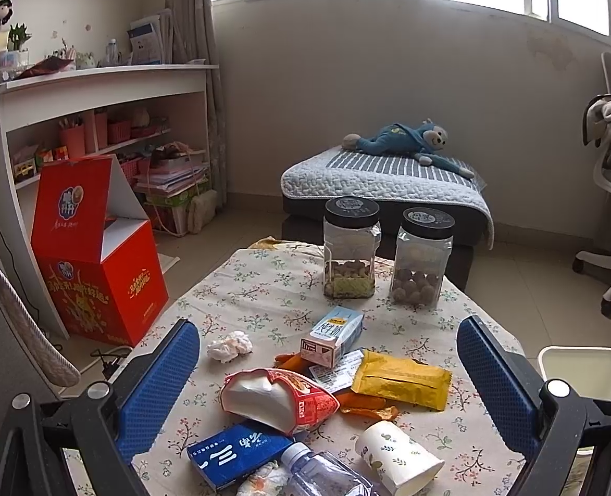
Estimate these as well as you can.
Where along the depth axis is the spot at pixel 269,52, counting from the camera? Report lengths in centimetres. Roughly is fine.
125 centimetres
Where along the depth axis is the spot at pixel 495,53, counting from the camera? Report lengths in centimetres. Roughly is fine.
97 centimetres
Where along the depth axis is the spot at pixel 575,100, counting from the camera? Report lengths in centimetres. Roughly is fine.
91 centimetres
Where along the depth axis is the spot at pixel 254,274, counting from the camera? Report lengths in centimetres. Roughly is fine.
65 centimetres
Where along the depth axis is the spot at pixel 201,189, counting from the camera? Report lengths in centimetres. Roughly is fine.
141 centimetres
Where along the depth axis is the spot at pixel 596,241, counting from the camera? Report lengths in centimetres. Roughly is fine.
111 centimetres
